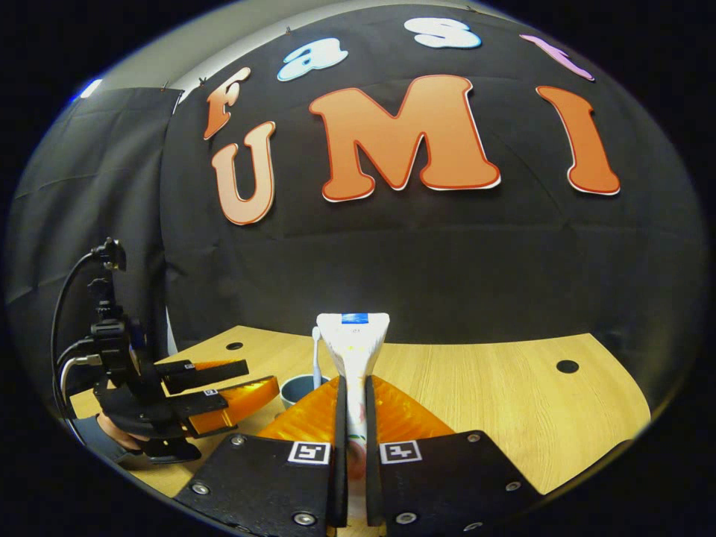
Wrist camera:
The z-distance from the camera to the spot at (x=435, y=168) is 38.9cm.
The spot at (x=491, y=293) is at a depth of 41.9cm.
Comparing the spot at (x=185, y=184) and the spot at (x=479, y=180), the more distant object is the spot at (x=185, y=184).
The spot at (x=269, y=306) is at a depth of 66.8cm.
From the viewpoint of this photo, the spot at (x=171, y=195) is 67.7cm away.
